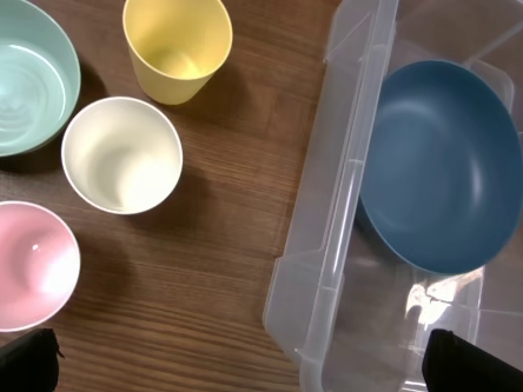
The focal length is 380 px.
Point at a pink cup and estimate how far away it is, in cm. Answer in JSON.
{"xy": [11, 254], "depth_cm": 29.4}
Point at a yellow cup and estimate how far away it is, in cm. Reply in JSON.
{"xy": [178, 30], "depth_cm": 32.2}
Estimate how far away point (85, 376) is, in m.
0.309
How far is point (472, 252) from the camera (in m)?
0.372
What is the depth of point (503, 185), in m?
0.382
